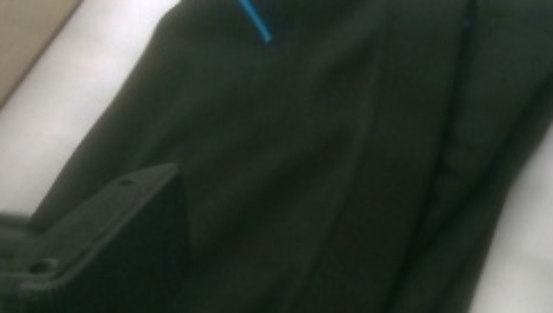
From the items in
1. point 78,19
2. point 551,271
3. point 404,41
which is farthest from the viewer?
point 78,19

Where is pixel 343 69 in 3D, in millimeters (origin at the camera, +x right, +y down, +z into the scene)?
(24, -31, 171)

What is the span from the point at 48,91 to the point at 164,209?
0.900ft

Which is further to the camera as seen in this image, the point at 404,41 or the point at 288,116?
the point at 288,116

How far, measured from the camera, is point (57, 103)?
12.51 inches

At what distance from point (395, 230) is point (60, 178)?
0.552 ft

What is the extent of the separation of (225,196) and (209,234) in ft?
0.048

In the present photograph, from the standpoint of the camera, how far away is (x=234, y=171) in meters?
0.184

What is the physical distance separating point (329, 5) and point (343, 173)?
65 millimetres

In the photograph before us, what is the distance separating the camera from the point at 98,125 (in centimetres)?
24.5

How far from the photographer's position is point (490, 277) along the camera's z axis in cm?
13.7

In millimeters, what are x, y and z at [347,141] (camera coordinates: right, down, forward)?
(24, -5, 163)

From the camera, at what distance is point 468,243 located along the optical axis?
135mm

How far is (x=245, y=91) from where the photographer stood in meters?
0.200

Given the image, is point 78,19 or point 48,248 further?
point 78,19

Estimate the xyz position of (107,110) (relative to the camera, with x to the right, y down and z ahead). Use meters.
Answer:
(-0.078, -0.022, 0.247)

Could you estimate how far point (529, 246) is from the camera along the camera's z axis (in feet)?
0.440

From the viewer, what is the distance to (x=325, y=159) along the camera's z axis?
0.544 feet

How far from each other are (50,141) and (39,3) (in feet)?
0.341

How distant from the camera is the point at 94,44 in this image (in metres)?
0.329

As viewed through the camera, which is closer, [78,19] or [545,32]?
[545,32]

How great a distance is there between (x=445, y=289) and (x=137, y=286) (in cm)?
8.8

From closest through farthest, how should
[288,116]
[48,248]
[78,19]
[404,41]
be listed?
[48,248], [404,41], [288,116], [78,19]
